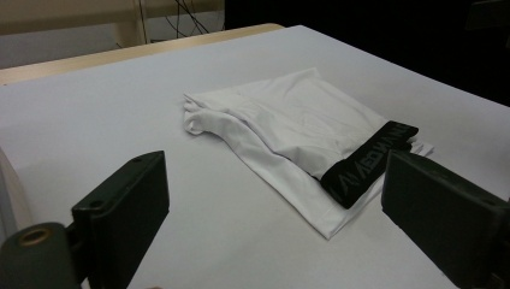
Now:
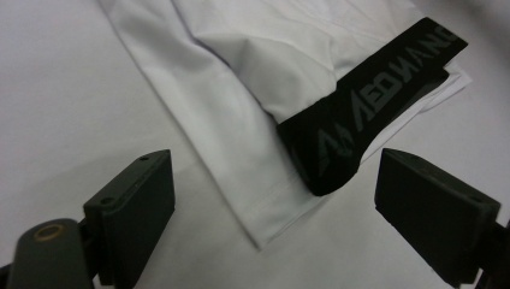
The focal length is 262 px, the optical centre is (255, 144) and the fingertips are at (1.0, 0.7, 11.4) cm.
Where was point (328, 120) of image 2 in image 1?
[342, 170]
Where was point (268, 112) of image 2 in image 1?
[314, 176]
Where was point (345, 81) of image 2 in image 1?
[350, 158]
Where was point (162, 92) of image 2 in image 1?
[264, 176]
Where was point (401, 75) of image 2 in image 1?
[381, 150]
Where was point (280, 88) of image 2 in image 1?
[317, 163]
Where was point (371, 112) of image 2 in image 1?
[368, 170]
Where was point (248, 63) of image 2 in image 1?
[300, 157]
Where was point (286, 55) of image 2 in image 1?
[316, 150]
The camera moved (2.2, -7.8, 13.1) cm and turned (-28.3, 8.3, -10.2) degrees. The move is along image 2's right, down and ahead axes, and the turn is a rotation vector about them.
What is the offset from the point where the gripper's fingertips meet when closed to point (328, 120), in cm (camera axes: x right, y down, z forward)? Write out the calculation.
Same point in image 1: (342, 170)
Lens distortion: small
With the camera's turn undone = (342, 170) rotated by (28.3, -8.3, 10.2) degrees = (311, 50)
Shift in y = 50 - 120 = -70 px
Pixels from centre = 50 - 144 = -94 px
Depth = (focal length * move down - pixels from centre * move ahead) / shift = (262 * (-7.8) - (-94) * 13.1) / (-70) = (-2043.6 - (-1231.4)) / (-70) = -812.2 / (-70) = 11.6 cm
Right of the camera = (x - centre x) * depth / focal length = (328 - 255) * 11.6 / 262 = 3.2 cm
Down from the camera = (y - centre y) * depth / focal length = (120 - 144) * 11.6 / 262 = -1.1 cm
From the fingertips = (right, down, depth) - fingertips = (3.2, -1.1, 11.6) - (1.0, 0.7, 11.4) = (2.2, -1.8, 0.2) cm
Would closing now pinch that exact spot? maybe
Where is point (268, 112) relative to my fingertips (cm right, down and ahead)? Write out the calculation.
Same point in image 1: (314, 176)
Lens distortion: small
With the camera's turn undone = (314, 176) rotated by (28.3, -8.3, 10.2) degrees = (282, 50)
Shift in y = 50 - 112 = -62 px
Pixels from centre = 50 - 144 = -94 px
Depth = (focal length * move down - pixels from centre * move ahead) / shift = (262 * (-7.8) - (-94) * 13.1) / (-62) = (-2043.6 - (-1231.4)) / (-62) = -812.2 / (-62) = 13.1 cm
Right of the camera = (x - centre x) * depth / focal length = (268 - 255) * 13.1 / 262 = 0.6 cm
Down from the camera = (y - centre y) * depth / focal length = (112 - 144) * 13.1 / 262 = -1.6 cm
From the fingertips = (right, down, depth) - fingertips = (0.6, -1.6, 13.1) - (1.0, 0.7, 11.4) = (-0.4, -2.3, 1.7) cm
Would closing now pinch that exact spot? no
